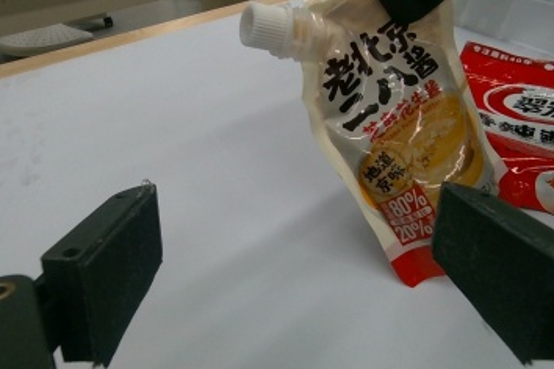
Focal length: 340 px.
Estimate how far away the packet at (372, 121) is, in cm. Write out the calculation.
Real span ≈ 7.9 cm
Endpoints: (325, 153), (459, 63)
Apparent span = sqrt((459 - 325)^2 + (153 - 63)^2) = 161 px
Depth = focal length * real span / apparent span = 340 * 7.9 / 161 = 16.7 cm
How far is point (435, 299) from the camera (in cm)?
17.9
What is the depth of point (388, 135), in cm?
16.3
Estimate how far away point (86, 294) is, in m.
0.06
